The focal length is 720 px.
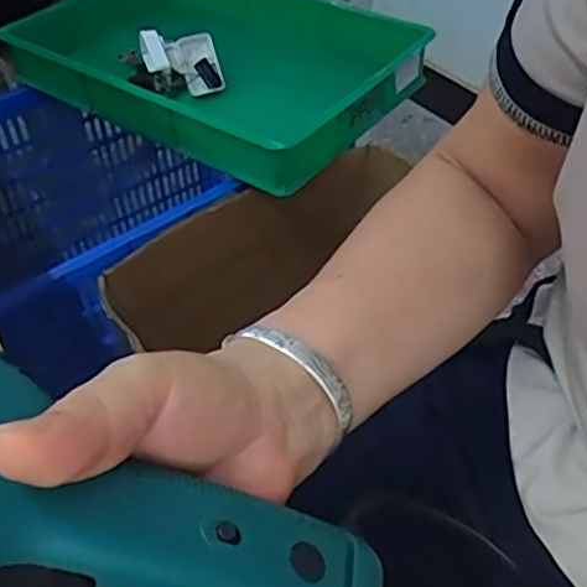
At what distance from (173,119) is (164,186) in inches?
23.20

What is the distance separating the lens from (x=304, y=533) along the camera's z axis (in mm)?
218

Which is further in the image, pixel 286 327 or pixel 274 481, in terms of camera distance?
pixel 286 327

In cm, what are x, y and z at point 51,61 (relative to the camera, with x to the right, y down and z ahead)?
(-39.5, -37.9, 117.5)

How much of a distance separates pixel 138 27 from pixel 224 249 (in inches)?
18.96

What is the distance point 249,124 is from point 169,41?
8.17 inches

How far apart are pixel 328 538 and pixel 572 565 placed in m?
0.16

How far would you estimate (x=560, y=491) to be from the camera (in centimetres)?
34.0

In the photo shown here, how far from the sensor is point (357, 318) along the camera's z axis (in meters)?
0.29

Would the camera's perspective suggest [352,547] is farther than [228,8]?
No

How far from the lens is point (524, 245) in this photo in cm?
35.2

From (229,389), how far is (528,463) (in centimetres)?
19.0

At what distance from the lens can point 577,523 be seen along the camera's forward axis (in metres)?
0.33

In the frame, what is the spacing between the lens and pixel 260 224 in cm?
104.5

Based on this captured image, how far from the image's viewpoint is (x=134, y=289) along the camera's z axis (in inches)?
37.05

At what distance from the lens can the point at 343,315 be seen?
11.33 inches

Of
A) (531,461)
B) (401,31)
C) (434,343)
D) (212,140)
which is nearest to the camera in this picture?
(434,343)

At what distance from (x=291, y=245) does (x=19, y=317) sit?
1.314 ft

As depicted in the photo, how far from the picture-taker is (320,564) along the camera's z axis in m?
0.21

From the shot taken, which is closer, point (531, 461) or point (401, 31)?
point (531, 461)

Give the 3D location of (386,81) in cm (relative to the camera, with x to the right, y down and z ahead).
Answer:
(13.8, -31.2, 105.0)

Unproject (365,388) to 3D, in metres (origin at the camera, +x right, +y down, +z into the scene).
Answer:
(0.029, 0.038, 0.288)

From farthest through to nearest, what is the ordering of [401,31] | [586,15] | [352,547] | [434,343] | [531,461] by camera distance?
[401,31] → [531,461] → [434,343] → [586,15] → [352,547]
